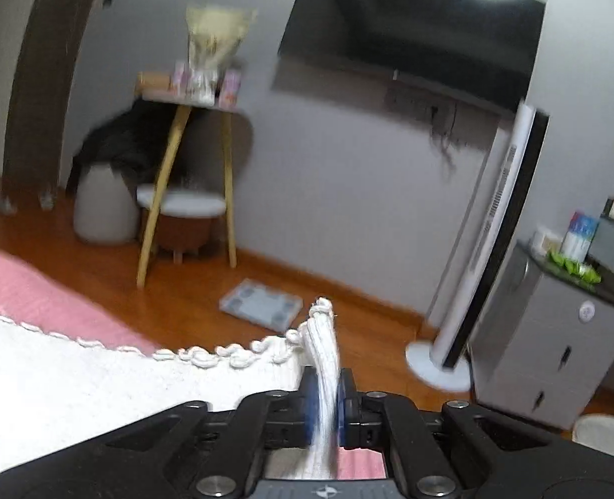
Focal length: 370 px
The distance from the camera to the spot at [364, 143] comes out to 144.0 centimetres.
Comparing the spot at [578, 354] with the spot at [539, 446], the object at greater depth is the spot at [578, 354].
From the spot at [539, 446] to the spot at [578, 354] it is 115.6 centimetres.
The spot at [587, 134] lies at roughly 104.2 centimetres from the camera.
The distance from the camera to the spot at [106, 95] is 175.6 centimetres.
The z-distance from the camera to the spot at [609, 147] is 101.3 centimetres.
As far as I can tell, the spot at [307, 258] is 161.5 centimetres from the camera.
